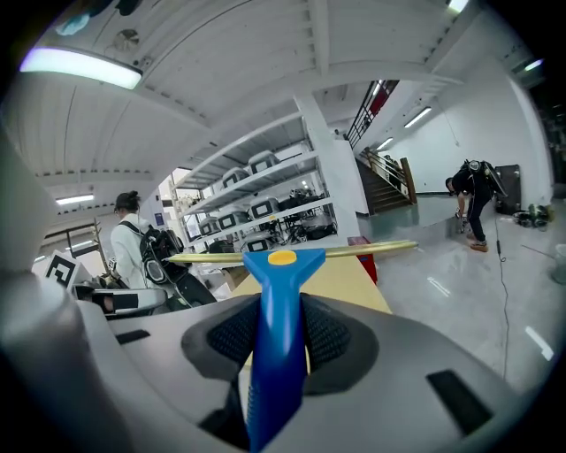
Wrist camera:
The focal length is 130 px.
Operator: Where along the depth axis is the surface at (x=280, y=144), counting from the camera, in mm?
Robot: Looks like 1565 mm.
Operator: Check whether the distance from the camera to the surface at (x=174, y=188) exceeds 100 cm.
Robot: Yep.
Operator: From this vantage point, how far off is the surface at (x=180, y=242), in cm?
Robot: About 420.1 cm from the camera.
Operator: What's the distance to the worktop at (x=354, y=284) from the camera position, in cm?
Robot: Roughly 39.8 cm from the viewpoint.
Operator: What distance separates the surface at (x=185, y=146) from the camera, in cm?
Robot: Approximately 197.0 cm.
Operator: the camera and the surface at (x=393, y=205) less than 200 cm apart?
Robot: Nope.
